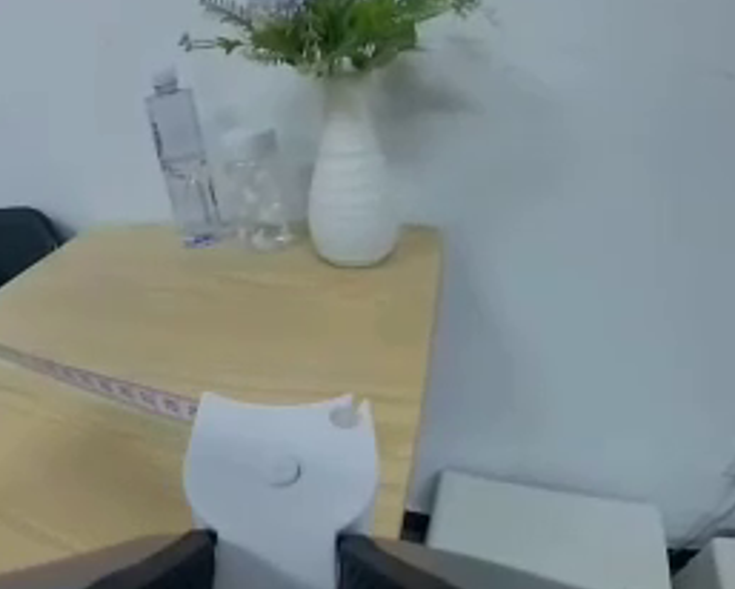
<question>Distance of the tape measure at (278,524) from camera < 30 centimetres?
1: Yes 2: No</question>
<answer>1</answer>
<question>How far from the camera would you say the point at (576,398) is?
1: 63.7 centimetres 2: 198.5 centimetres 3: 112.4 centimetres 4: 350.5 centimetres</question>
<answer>1</answer>
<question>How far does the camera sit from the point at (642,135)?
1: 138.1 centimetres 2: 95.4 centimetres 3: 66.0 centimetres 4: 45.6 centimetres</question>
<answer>4</answer>
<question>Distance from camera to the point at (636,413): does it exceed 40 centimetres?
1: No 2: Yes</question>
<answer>2</answer>
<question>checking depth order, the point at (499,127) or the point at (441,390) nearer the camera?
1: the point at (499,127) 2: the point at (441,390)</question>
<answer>1</answer>
